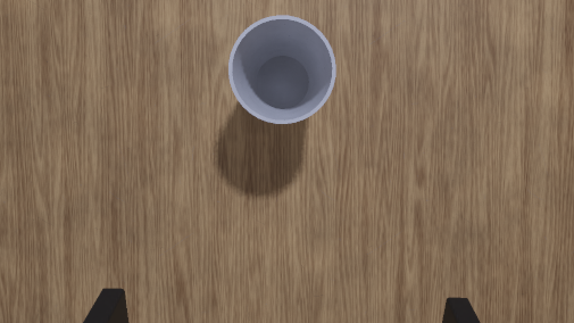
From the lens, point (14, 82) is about 49.0 centimeters away.
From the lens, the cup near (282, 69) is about 48.7 centimeters away.
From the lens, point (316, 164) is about 49.9 centimeters away.
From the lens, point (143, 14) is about 48.6 centimeters away.
